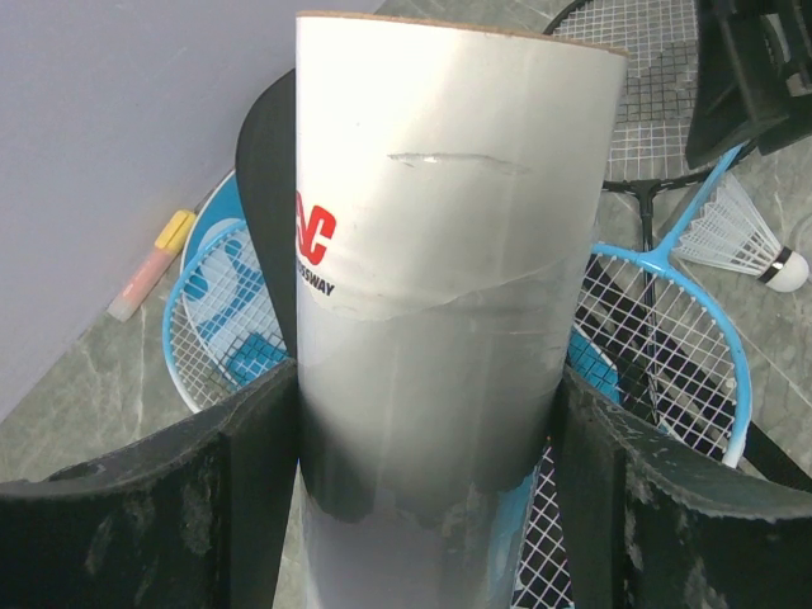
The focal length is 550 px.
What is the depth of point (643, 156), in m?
0.419
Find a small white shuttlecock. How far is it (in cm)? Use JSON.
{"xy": [728, 241], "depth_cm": 37.9}
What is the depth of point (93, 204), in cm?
46.7
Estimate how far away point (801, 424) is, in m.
0.322
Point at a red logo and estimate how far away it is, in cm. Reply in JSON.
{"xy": [321, 221], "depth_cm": 10.1}
